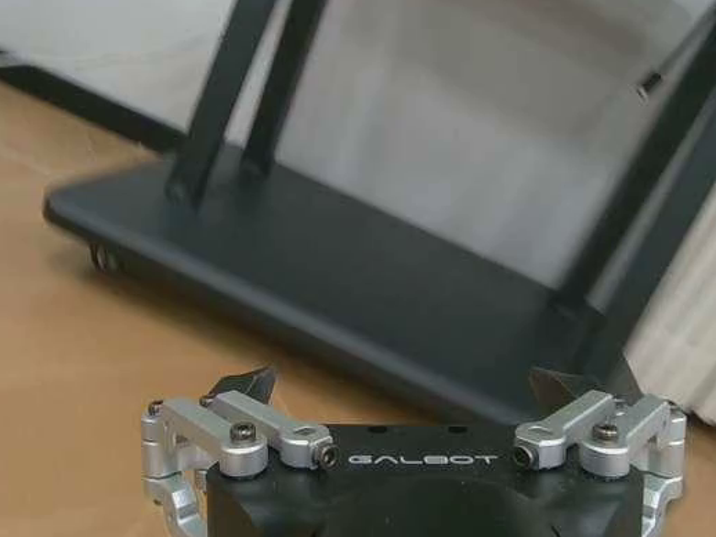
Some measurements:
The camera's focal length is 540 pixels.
When the spot at pixel x=402, y=199 and the spot at pixel x=89, y=355 are compared by camera distance, the farther is the spot at pixel x=402, y=199.
When the spot at pixel x=481, y=33 and the spot at pixel x=709, y=73 are compared by camera distance, the farther is the spot at pixel x=481, y=33.
The camera depth at the spot at pixel x=463, y=189 is 0.91 m.
The spot at pixel x=394, y=235 is at a depth of 0.80 m.
The z-distance from the camera to the spot at pixel x=601, y=120 is 0.83 m.
